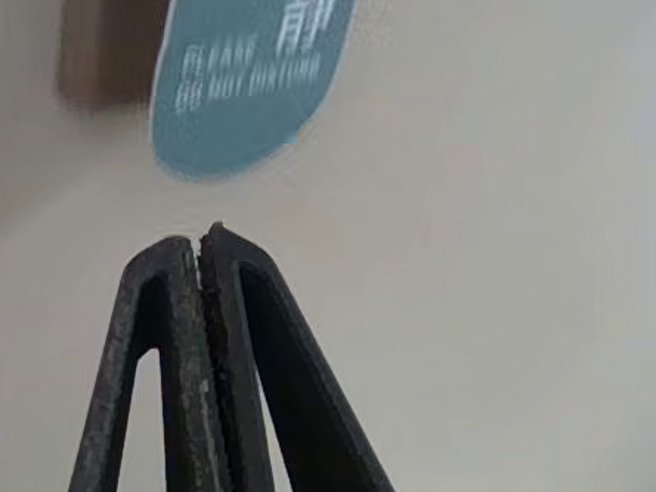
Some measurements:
Question: How far from the camera would you say the point at (x=472, y=167) is in mm?
Answer: 572 millimeters

Question: quick q: the point at (x=653, y=102) under 370 millimeters from the cam? Yes or no?
Answer: no

Question: Please estimate how far the point at (x=472, y=167) lies from the point at (x=609, y=36). In mm, please.
Answer: 105 millimeters

Question: Which of these two is further from the camera: the point at (x=59, y=86), the point at (x=609, y=36)?
Answer: the point at (x=609, y=36)

Question: checking depth order, the point at (x=609, y=62) or the point at (x=108, y=113) nearer the camera?
Answer: the point at (x=108, y=113)

Question: Range to the point at (x=0, y=114) in mm?
Answer: 366 millimeters

